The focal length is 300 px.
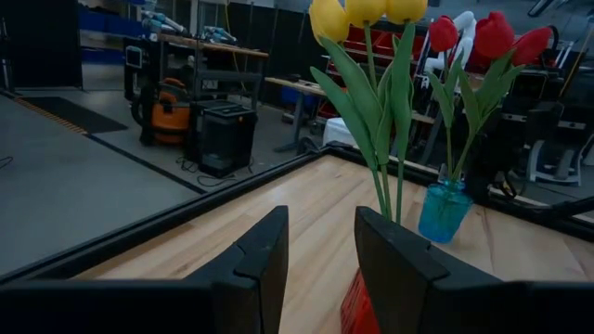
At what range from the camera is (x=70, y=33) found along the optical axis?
388.9 cm

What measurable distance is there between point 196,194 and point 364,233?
7.189 ft

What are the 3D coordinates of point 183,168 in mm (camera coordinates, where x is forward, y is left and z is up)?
(2517, 970, 10)

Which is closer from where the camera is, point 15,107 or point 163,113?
point 163,113

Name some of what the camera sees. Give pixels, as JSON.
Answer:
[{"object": "yellow tulips", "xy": [367, 10]}]

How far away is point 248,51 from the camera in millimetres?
3632

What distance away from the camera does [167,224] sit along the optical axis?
1.280ft

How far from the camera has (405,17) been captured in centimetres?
24.9

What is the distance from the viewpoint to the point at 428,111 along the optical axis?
103.79 inches

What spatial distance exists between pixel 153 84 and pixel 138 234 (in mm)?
2890

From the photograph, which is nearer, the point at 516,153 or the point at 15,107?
the point at 516,153

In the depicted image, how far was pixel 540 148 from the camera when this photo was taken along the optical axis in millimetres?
2534

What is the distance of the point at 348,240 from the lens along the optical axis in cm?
44.4

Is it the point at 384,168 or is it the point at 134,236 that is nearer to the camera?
the point at 384,168

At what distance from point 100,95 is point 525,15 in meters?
5.803

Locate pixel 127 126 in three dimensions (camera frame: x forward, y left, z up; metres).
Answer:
(3.201, 1.838, 0.461)

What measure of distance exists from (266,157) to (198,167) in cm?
71.5

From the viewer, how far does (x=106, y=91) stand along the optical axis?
4.359 meters
